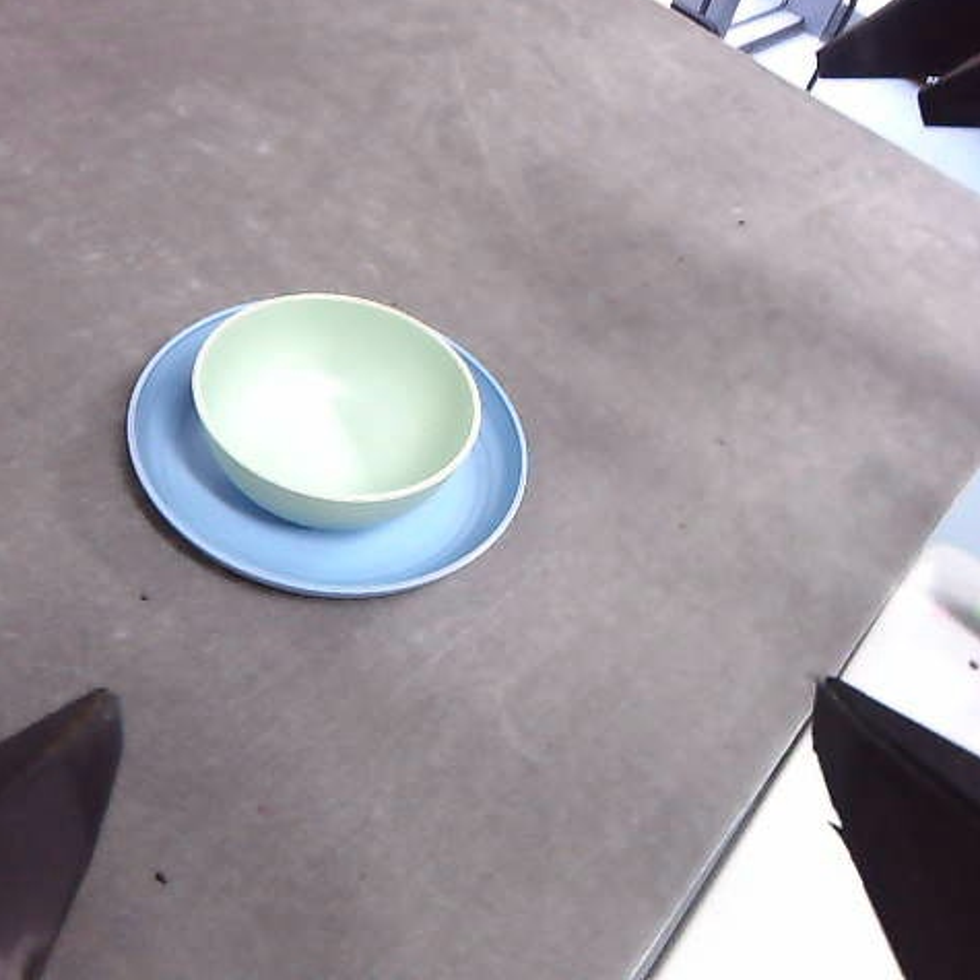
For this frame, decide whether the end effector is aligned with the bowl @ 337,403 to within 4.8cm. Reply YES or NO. NO
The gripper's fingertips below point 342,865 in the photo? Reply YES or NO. NO
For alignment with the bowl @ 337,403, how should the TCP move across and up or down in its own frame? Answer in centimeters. Left by 7.5cm, down by 6.6cm
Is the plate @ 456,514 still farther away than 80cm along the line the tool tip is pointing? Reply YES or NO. NO
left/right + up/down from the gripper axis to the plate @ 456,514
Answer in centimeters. Left by 0.9cm, down by 11.1cm
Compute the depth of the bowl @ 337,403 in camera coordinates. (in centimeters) About 51.2cm
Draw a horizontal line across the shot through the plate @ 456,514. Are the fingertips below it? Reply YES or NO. YES
